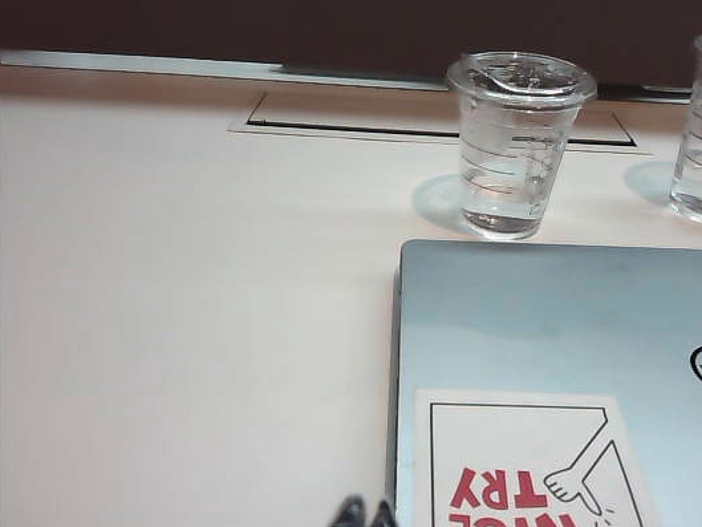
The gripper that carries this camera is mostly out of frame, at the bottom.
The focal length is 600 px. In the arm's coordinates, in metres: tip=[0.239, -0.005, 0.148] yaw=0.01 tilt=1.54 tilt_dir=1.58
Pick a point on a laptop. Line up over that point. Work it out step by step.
Laptop: at (550, 320)
Where the gripper would land: below the image
Gap right in the image ~ 0.075 m
Gap up in the image ~ 0.201 m
Image right, in the arm's axes = (cos(yaw), sin(yaw)) = (cos(0.01), sin(0.01)) = (1.000, 0.010)
Image up, in the arm's axes = (-sin(yaw), cos(yaw)) = (-0.010, 1.000)
Move = gap right * image right + gap up * image up = 0.075 * (1.000, 0.010) + 0.201 * (-0.010, 1.000) = (0.073, 0.202) m
New position = tip + move = (0.239, -0.005) + (0.073, 0.202) = (0.312, 0.197) m
Length of the move = sqrt(0.073**2 + 0.202**2) = 0.215 m
Lined up before moving (within 0.02 m)? 0.215 >= 0.02, so no
